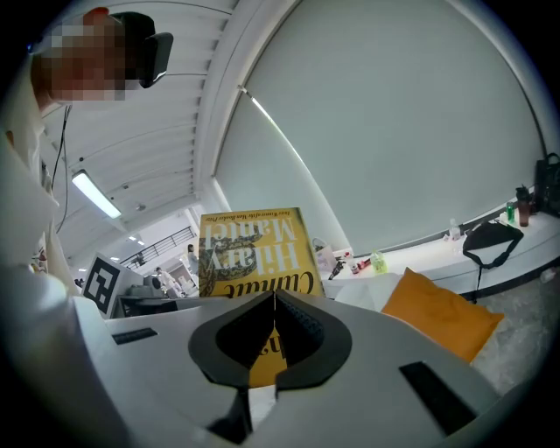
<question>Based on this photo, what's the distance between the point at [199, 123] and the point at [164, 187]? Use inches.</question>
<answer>60.7 in.</answer>
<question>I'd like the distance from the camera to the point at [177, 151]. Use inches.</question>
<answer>69.7 in.</answer>
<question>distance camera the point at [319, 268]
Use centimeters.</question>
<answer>133.9 cm.</answer>
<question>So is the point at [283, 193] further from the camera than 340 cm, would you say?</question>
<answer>No.</answer>
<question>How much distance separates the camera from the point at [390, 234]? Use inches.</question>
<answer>31.9 in.</answer>
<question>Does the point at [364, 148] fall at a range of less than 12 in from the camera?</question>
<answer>No.</answer>
